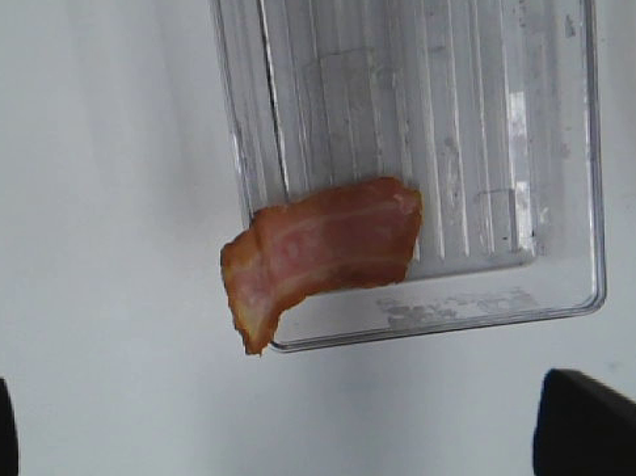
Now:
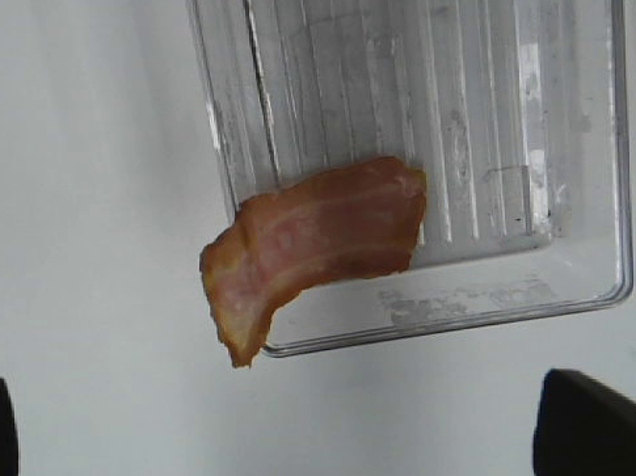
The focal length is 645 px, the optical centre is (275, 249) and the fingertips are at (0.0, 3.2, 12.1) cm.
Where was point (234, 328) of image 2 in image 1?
[247, 319]
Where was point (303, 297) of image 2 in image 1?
[307, 302]
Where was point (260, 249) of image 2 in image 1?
[270, 255]
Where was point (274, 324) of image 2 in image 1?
[281, 324]
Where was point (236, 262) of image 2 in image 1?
[251, 262]
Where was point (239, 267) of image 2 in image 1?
[253, 266]
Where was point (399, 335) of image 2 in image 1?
[395, 334]
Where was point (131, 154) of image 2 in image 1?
[156, 166]
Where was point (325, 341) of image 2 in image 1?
[328, 339]
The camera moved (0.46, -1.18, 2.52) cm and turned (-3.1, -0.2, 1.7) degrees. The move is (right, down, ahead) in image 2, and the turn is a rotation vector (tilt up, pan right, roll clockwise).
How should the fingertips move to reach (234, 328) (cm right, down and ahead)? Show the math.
Same point in image 1: (247, 319)
Lens distortion: small
With the camera's turn undone = (247, 319) rotated by (3.1, 0.2, -1.7) degrees = (251, 285)
Parallax in y = 285 - 328 = -43 px
Pixels from centre = 285 - 249 = 36 px
Depth = (focal length * move down - pixels from centre * move ahead) / parallax = (645 * (-1.18) - 36 * 2.52) / (-43) = (-761.1 - 90.72) / (-43) = -851.82 / (-43) = 19.8 cm
Right of the camera = (x - centre x) * depth / focal length = (234 - 275) * 19.8 / 645 = -1.3 cm
Down from the camera = (y - centre y) * depth / focal length = (328 - 249) * 19.8 / 645 = 2.4 cm
From the fingertips = (right, down, depth) - fingertips = (-1.3, 2.4, 19.8) - (0.0, 3.2, 12.1) = (-1.3, -0.8, 7.7) cm
Is that point where the fingertips would close? no
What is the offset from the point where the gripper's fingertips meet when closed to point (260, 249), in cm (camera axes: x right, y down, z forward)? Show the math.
Same point in image 1: (270, 255)
Lens distortion: small
With the camera's turn undone = (270, 255) rotated by (3.1, 0.2, -1.7) degrees = (272, 220)
Parallax in y = 220 - 249 = -29 px
Pixels from centre = 220 - 249 = -29 px
Depth = (focal length * move down - pixels from centre * move ahead) / parallax = (645 * (-1.18) - (-29) * 2.52) / (-29) = (-761.1 - (-73.08)) / (-29) = -688.02 / (-29) = 23.7 cm
Right of the camera = (x - centre x) * depth / focal length = (260 - 275) * 23.7 / 645 = -0.6 cm
Down from the camera = (y - centre y) * depth / focal length = (249 - 249) * 23.7 / 645 = 0.0 cm
From the fingertips = (right, down, depth) - fingertips = (-0.6, 0.0, 23.7) - (0.0, 3.2, 12.1) = (-0.6, -3.2, 11.6) cm
Is that point where the fingertips would close? no
